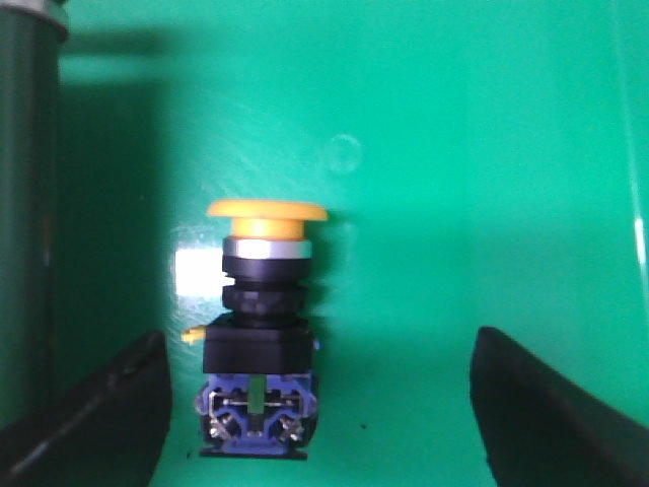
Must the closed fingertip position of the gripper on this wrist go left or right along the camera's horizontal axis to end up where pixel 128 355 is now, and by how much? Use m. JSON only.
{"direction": "left", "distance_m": 0.044}

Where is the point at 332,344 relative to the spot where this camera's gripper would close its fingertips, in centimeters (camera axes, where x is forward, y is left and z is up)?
(7.1, -0.1, -1.0)

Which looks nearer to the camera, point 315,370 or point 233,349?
point 233,349

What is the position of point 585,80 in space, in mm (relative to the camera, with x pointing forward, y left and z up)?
(201, -106, 60)

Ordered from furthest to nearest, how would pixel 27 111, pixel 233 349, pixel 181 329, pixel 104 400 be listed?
1. pixel 181 329
2. pixel 233 349
3. pixel 27 111
4. pixel 104 400

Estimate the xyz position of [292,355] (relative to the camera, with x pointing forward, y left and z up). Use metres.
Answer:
(0.159, 0.009, -0.039)

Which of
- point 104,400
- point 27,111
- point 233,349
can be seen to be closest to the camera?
point 104,400

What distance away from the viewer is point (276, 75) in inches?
7.71

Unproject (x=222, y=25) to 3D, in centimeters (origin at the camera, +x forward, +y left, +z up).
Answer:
(19.6, 3.9, 8.0)

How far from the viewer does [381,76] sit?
0.649ft

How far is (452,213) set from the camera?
19.4 cm

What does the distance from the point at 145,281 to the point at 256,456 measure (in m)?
0.074

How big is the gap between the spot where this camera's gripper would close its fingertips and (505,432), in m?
0.039

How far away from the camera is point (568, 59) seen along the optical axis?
0.202m

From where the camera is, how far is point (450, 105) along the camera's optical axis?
0.198 metres

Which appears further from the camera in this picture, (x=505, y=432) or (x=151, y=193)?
(x=151, y=193)

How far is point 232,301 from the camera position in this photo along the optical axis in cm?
16.0

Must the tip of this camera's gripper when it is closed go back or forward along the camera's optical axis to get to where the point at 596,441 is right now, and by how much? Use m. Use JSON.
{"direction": "back", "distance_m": 0.043}

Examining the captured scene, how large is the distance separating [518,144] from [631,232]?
2.15 inches

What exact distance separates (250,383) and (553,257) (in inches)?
4.87

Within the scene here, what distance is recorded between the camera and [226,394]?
15.7 centimetres

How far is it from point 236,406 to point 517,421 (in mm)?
86

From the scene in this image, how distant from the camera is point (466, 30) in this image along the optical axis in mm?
201

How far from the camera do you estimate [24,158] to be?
0.410 feet

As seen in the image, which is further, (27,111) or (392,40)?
(392,40)

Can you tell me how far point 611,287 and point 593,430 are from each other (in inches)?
5.48

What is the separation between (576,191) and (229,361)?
0.480 feet
